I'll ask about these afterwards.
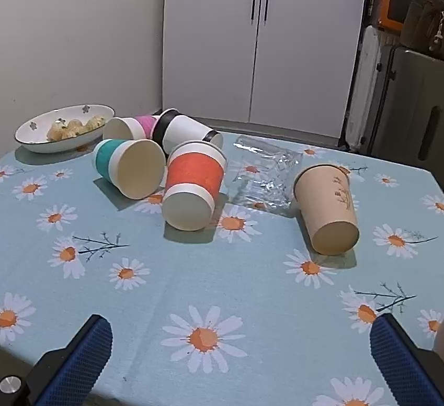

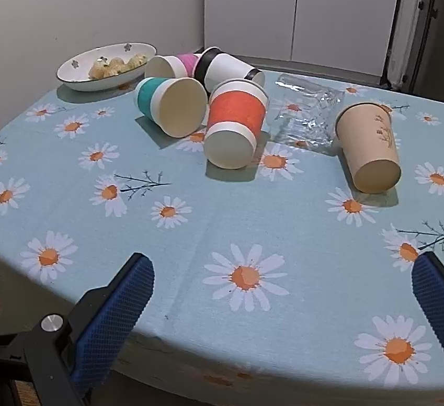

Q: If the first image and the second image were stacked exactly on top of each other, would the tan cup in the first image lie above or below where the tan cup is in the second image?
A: below
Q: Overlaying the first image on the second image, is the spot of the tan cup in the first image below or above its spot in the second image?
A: below
